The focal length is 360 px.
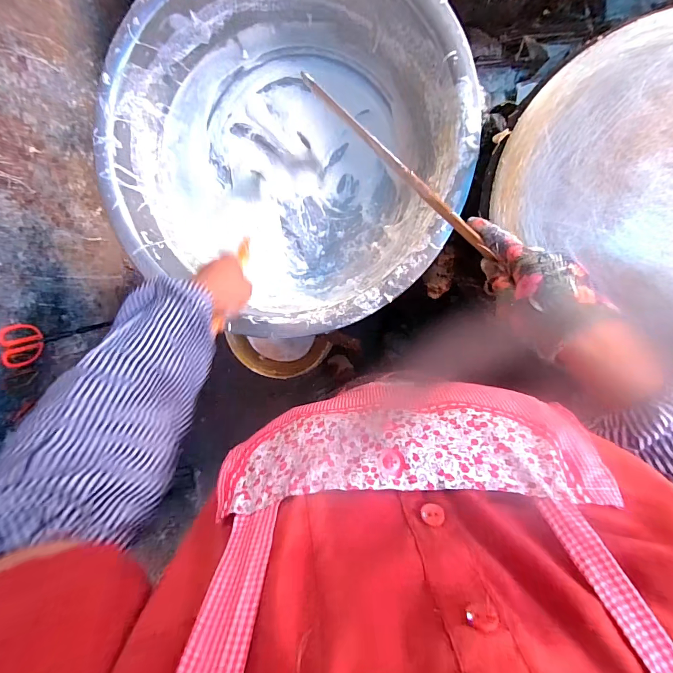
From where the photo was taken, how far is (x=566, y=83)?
36.6cm

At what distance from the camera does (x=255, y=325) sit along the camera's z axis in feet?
1.626

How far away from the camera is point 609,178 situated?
14.50 inches

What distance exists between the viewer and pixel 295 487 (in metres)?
0.223

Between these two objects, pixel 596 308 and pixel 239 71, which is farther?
pixel 239 71

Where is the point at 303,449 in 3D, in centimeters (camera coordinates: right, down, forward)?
(-2.3, 7.4, 24.9)

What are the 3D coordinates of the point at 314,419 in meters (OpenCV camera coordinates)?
(-0.017, 0.059, 0.273)

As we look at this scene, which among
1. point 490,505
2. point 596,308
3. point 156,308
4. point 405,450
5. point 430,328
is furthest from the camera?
point 430,328

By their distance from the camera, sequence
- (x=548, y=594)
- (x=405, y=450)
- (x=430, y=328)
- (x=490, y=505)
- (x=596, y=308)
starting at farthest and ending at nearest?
(x=430, y=328), (x=596, y=308), (x=405, y=450), (x=490, y=505), (x=548, y=594)

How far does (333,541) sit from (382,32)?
0.606 metres

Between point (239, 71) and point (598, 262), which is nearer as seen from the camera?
point (598, 262)

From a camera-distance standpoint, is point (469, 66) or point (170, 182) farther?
point (170, 182)

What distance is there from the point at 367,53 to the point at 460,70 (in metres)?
0.190

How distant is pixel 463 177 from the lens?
1.409ft

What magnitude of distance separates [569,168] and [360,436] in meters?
0.353

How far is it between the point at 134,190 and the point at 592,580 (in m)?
0.635

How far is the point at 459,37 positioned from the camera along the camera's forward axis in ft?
1.312

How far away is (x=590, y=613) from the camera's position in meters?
0.167

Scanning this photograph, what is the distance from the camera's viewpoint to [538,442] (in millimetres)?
238

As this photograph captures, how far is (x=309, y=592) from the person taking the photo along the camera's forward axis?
177 mm

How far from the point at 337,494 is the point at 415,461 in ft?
0.169

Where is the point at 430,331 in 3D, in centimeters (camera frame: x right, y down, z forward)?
(19.0, -1.5, 75.2)

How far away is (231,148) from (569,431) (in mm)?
616
